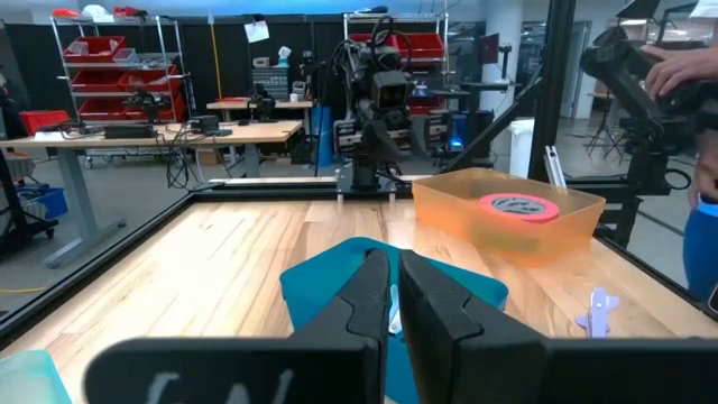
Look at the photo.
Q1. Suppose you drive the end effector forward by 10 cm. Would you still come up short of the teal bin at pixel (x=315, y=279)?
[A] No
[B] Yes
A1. [B]

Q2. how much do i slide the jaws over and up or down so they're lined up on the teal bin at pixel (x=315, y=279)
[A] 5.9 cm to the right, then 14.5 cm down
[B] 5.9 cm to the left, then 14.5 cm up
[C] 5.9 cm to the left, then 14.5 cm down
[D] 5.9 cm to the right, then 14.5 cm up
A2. [C]

